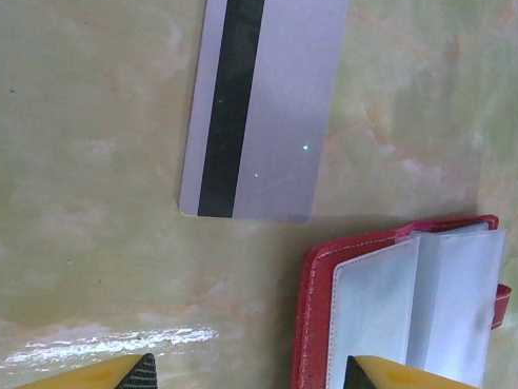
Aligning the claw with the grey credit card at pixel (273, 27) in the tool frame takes 1 centimeter right and 6 centimeters up.
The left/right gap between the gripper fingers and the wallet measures 7 centimeters right.
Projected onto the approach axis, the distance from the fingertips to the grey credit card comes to 7 centimeters.
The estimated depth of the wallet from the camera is 18 centimeters.
